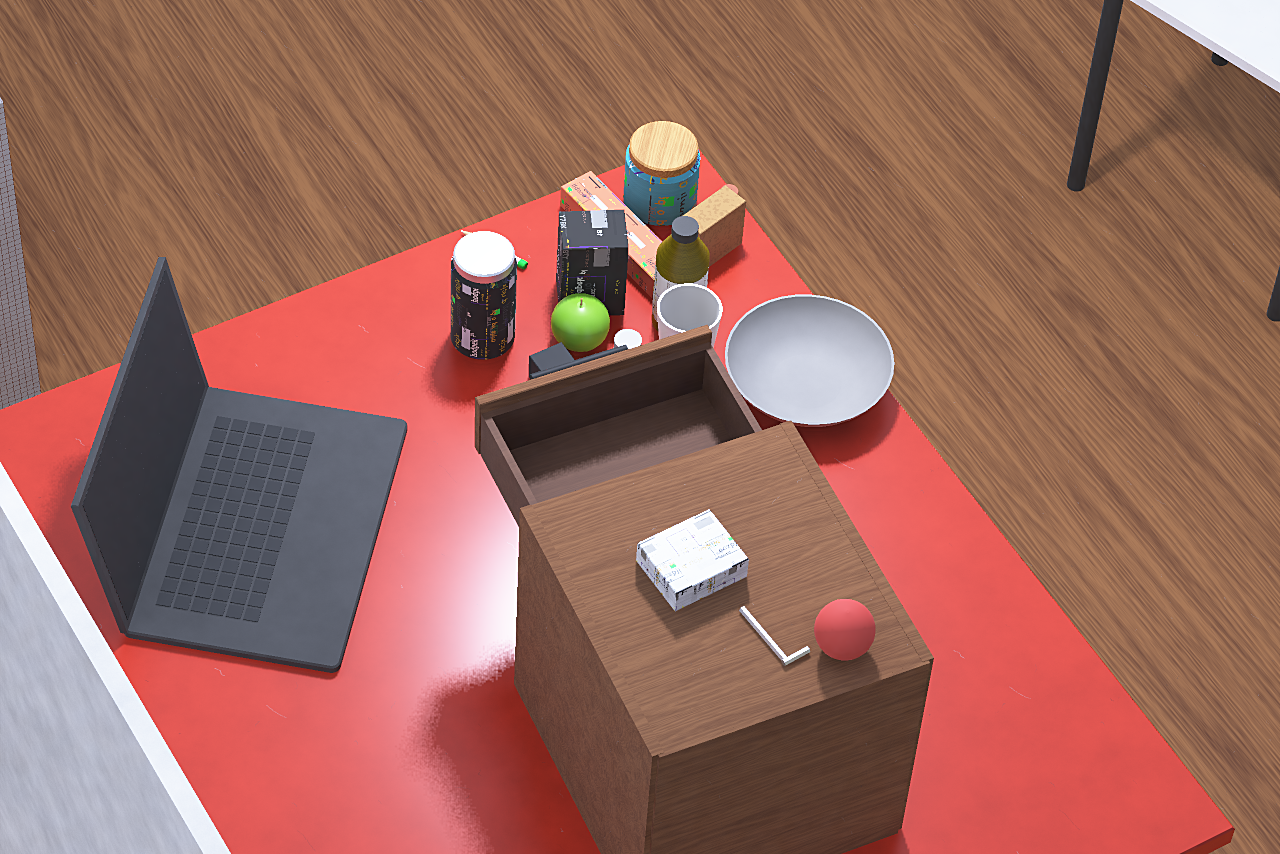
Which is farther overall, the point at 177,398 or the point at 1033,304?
the point at 1033,304

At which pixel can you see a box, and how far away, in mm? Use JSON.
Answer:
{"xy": [593, 256], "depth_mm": 4036}

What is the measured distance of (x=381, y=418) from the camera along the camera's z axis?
3993 millimetres

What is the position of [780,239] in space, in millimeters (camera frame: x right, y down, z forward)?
(213, -285, 5468)

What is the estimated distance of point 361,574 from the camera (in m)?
3.856

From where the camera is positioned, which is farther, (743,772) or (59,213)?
(59,213)

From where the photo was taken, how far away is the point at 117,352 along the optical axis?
5.268 metres

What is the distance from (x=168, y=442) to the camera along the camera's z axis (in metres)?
3.890

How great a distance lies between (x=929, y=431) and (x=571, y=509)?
5.770 feet

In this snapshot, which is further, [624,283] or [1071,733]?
[624,283]

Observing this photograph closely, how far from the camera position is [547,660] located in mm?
3632

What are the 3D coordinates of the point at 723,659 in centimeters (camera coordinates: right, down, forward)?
(8.0, 22.3, 345.2)

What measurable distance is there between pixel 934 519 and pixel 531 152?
5.765ft

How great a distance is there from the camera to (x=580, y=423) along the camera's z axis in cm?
373.8

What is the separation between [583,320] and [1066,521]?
132.7 cm

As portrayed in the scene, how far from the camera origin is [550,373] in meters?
3.732

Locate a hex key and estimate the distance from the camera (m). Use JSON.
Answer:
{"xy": [771, 642], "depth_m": 3.460}

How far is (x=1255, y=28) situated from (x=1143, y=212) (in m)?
0.472

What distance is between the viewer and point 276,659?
378.5cm
